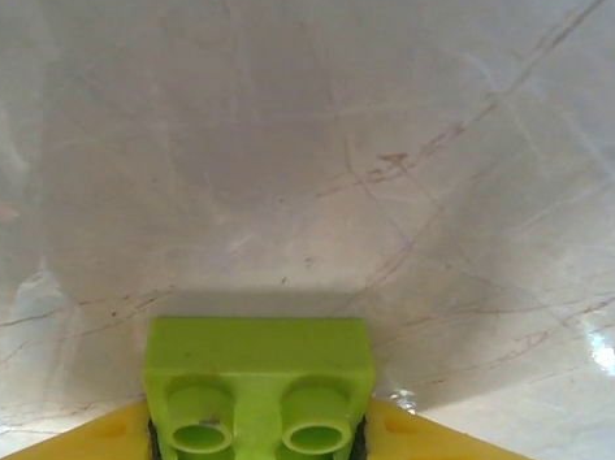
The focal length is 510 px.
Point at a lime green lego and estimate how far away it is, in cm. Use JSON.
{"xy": [258, 400], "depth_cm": 7.3}
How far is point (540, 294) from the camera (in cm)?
7.1
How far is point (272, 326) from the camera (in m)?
0.07
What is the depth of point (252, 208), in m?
0.06
